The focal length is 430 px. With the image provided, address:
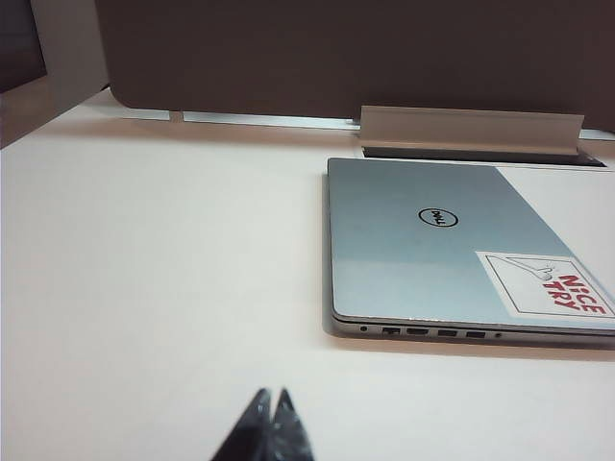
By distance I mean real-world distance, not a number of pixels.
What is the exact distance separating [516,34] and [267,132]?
42.0 cm

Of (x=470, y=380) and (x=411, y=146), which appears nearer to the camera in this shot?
(x=470, y=380)

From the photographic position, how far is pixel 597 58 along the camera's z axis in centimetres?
69.8

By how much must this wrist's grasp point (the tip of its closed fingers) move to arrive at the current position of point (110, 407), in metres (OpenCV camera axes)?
(-0.115, 0.068, 0.170)

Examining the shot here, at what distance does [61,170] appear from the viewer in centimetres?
56.6

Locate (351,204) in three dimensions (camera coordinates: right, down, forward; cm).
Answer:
(3.9, -3.0, 47.3)

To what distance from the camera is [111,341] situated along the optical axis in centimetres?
31.1

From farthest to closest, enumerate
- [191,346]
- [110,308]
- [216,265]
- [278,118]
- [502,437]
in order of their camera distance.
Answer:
[278,118] → [216,265] → [110,308] → [191,346] → [502,437]

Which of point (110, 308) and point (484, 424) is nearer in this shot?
point (484, 424)

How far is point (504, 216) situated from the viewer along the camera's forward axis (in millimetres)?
467

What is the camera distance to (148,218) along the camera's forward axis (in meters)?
0.47

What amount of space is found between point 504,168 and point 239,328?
49.4 centimetres

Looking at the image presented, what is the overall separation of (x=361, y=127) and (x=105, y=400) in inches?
22.85

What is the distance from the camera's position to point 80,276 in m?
0.38

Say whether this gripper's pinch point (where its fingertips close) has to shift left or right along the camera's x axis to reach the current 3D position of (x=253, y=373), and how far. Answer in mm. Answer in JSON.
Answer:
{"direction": "left", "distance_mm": 33}

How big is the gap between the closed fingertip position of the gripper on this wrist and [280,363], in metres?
0.21

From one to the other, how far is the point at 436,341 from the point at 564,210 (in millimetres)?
314

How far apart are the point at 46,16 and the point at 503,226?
8.768ft

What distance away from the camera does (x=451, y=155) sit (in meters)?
0.70

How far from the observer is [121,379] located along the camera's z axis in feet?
0.93

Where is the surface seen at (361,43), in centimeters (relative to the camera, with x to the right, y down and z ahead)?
(7.2, -29.5, 68.7)

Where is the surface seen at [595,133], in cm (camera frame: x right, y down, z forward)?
(52.7, -18.6, 82.6)

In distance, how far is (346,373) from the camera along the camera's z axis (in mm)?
295

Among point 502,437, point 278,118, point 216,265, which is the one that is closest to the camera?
point 502,437

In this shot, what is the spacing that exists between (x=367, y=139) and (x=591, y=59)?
375 mm

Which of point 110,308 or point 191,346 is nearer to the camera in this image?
point 191,346

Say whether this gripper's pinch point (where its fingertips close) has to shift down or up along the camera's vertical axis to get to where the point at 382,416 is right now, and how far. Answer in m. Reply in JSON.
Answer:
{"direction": "down", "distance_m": 0.075}
